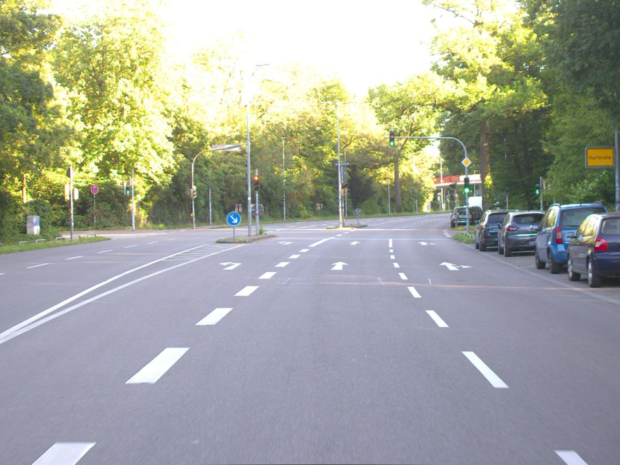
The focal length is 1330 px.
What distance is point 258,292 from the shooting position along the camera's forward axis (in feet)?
80.3

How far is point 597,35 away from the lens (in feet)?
135

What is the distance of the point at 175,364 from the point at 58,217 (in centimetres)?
5944

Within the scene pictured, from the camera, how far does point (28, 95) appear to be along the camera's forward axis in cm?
5539

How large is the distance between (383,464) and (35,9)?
49435 millimetres

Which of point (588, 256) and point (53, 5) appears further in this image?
point (53, 5)

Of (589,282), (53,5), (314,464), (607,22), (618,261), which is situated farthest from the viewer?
(53,5)

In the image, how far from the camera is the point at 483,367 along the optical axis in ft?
42.9

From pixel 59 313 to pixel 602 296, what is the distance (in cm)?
993

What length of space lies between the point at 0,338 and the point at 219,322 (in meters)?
3.43

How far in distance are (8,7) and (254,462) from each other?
146 feet

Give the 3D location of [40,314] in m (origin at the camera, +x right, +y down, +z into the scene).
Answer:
(-3.88, 1.17, 19.13)

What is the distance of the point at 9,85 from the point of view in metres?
50.1

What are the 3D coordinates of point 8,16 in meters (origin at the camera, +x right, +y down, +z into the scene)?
(-11.32, -8.07, 49.80)

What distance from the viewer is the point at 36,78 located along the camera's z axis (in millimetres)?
51490

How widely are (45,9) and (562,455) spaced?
160 ft

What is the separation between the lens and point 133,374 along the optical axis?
40.7 feet

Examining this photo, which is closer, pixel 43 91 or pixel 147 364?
pixel 147 364

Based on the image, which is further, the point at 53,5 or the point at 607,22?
the point at 53,5

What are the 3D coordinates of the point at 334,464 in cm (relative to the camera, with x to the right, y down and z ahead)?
(15, 141, 810)

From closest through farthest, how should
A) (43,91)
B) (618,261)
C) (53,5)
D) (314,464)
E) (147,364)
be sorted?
(314,464) < (147,364) < (618,261) < (43,91) < (53,5)

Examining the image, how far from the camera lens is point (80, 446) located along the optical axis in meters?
8.65

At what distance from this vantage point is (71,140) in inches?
2496
